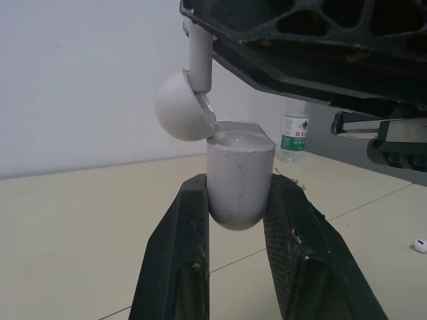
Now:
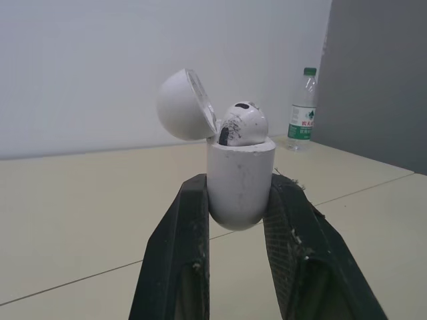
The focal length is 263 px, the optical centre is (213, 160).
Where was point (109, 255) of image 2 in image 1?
[88, 299]
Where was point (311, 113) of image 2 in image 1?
[305, 123]
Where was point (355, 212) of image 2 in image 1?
[358, 231]
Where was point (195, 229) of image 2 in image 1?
on the gripper
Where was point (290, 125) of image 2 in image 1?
[283, 136]
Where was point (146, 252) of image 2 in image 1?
on the gripper
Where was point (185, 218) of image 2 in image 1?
on the gripper
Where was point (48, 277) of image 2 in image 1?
out of view
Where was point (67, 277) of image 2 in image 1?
out of view
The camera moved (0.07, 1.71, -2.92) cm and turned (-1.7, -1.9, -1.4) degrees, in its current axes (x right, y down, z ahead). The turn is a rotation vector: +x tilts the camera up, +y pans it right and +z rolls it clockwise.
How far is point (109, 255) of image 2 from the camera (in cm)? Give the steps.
Same point in image 1: (88, 299)
Lens distortion: small
With the camera's turn undone = (88, 299) rotated by (1.7, 1.9, 1.4) degrees = (97, 284)
Parallax in y = 284 - 255 = 29 px
Pixels from centre = 284 - 160 = 124 px
Depth = (focal length × move down - pixels from centre × move ahead) / parallax = (263 × 1.71 - 124 × (-2.92)) / 29 = (449.73 - (-362.08)) / 29 = 811.81 / 29 = 28.0 cm
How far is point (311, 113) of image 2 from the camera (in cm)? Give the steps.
Same point in image 1: (305, 123)
Lens distortion: small
With the camera's turn undone = (305, 123) rotated by (1.7, 1.9, 1.4) degrees = (316, 117)
Parallax in x = 316 - 311 = 5 px, too small to triangulate
Estimated depth ≈ 69.3 cm
